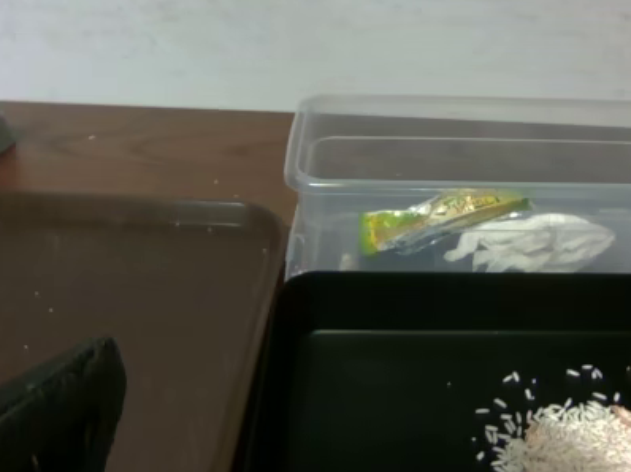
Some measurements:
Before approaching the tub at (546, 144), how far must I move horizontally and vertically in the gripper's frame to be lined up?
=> You'd move 139 millimetres right and 64 millimetres down.
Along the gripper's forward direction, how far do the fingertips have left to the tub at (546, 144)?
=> 309 millimetres from the fingertips.
